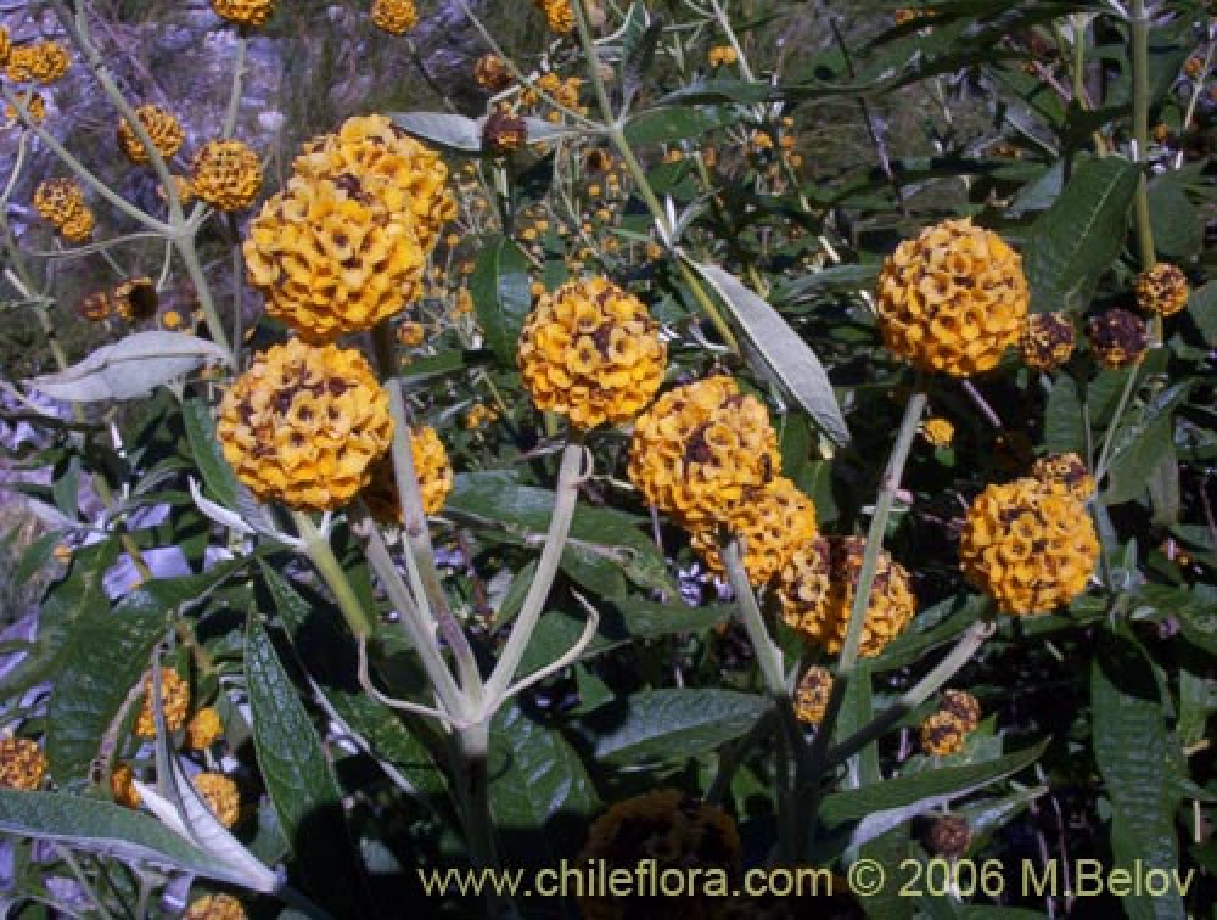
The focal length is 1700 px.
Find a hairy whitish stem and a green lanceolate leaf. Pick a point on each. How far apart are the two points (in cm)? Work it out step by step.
Hairy whitish stem: pixel (860, 607), depth ≈ 24.1 cm
Green lanceolate leaf: pixel (911, 797), depth ≈ 22.7 cm
Difference across the image ≈ 2.5 cm
Depth difference = 24.1 - 22.7 = 1.4 cm
Distance = √(difference across the image² + depth difference²) = √(2.5² + 1.4²) = 2.9 cm
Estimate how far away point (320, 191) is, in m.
0.217
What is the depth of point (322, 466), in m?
0.213
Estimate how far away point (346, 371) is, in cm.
21.9
